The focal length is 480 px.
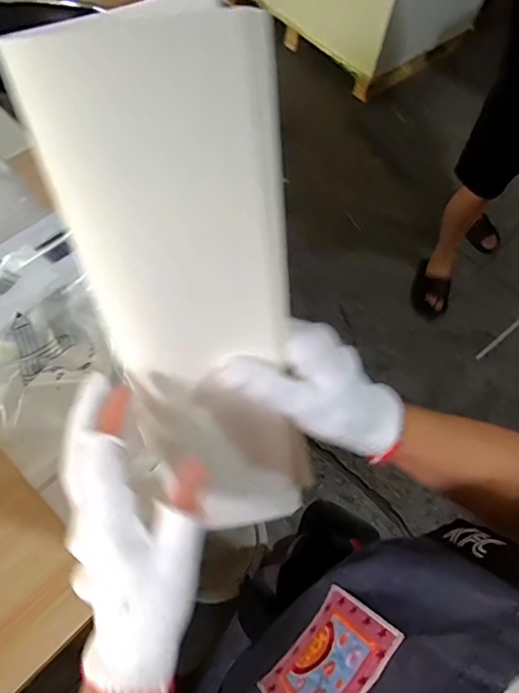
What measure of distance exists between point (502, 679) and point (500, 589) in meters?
0.05

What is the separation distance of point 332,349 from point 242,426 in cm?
8.9

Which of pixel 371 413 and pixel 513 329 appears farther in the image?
pixel 513 329

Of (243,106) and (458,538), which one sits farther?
(458,538)

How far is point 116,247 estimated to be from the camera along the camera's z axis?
10.74 inches

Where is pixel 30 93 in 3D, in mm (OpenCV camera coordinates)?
(-112, -124, 231)

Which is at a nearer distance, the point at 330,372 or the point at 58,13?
the point at 330,372

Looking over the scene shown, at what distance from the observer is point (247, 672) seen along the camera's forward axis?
1.110ft

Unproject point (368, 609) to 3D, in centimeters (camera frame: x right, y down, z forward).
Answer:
(6.7, 16.3, 30.2)

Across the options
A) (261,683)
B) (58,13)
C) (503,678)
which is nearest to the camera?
(503,678)

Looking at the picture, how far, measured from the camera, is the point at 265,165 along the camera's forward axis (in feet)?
0.80

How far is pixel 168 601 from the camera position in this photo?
0.27 meters

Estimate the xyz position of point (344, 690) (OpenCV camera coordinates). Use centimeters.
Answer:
(4.7, 18.9, 26.9)

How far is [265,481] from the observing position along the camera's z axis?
1.339 ft

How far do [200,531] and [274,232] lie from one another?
0.576 ft

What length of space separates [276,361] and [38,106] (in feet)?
0.66

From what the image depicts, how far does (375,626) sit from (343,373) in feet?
0.51

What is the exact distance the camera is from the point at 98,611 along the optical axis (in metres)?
0.28

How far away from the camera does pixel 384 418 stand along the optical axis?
0.35m

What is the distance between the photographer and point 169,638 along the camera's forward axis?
274 mm

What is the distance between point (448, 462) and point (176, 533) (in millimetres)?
210

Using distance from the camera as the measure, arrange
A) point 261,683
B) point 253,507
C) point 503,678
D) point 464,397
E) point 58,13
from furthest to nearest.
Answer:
point 464,397 → point 58,13 → point 253,507 → point 261,683 → point 503,678

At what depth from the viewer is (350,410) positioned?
33.4 cm
